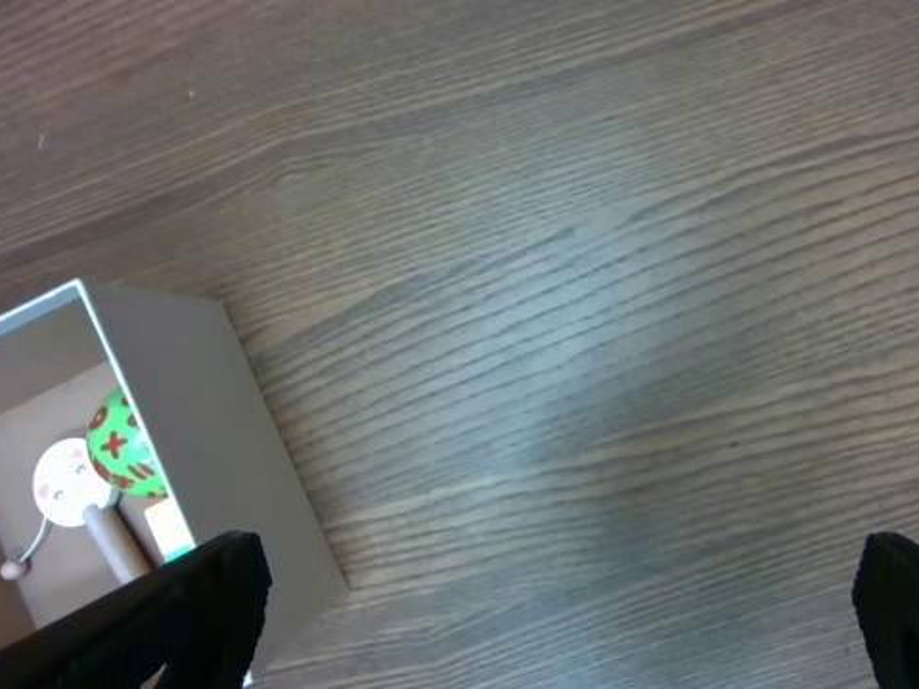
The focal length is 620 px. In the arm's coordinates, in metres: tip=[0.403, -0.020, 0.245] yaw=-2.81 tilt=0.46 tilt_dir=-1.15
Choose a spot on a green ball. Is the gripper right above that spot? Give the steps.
Green ball: pixel (121, 456)
Going straight down, the gripper lands at: (573, 420)
Gap right in the image ~ -0.218 m
Gap up in the image ~ -0.015 m
Image right, in the arm's axes = (cos(yaw), sin(yaw)) = (cos(-2.81), sin(-2.81)) = (-0.946, -0.326)
Image up, in the arm's axes = (-sin(yaw), cos(yaw)) = (0.326, -0.946)
Move = gap right * image right + gap up * image up = -0.218 * (-0.946, -0.326) + (-0.015) * (0.326, -0.946) = (0.201, 0.085) m
Goal = tip + move = (0.403, -0.020) + (0.201, 0.085) = (0.604, 0.065) m
Distance to move = sqrt(0.201**2 + 0.085**2) = 0.218 m
Lined up (within 0.02 m)? 0.218 >= 0.02, so no
